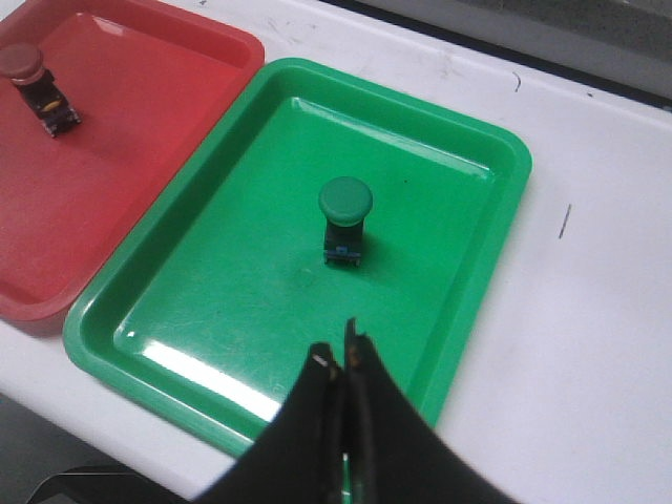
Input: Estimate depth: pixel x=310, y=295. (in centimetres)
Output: 40.3 cm
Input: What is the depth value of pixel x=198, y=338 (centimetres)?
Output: 38.3 cm
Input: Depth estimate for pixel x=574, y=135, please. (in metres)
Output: 0.490 m
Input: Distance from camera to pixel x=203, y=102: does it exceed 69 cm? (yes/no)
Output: no
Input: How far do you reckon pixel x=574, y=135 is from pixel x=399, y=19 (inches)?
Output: 8.8 in
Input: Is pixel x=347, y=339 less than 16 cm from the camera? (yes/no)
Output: no
